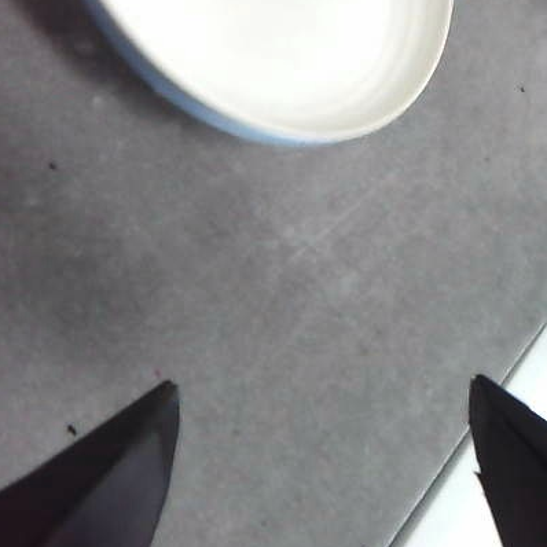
Prompt: How much further along its pointing direction must the tool tip go to reach the level of the white plate located at (276, 13) in mm? Reply in plain English.
Response: 273 millimeters ahead.

Prompt: What's the sideways correction so the jaws line up with the white plate located at (276, 13) in mm? Reply in plain English.
Response: 29 millimeters to the left, roughly.

Prompt: up or down, end-effector frame, gripper line to the white plate located at (276, 13), how far
Answer in mm. Reply in plain English.
Response: You need 71 millimeters up.

